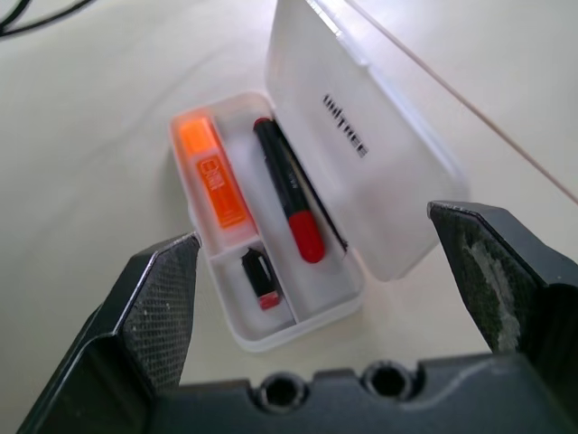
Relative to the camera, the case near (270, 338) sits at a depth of 20.5cm.
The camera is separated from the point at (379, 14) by 37.6cm.
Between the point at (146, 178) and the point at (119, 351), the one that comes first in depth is the point at (119, 351).
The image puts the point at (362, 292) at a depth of 22.3cm.
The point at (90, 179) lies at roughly 27.0cm from the camera.
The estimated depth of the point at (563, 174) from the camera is 27.1cm.
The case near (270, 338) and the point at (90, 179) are 18.4cm apart.
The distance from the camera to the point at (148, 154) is 28.1cm.
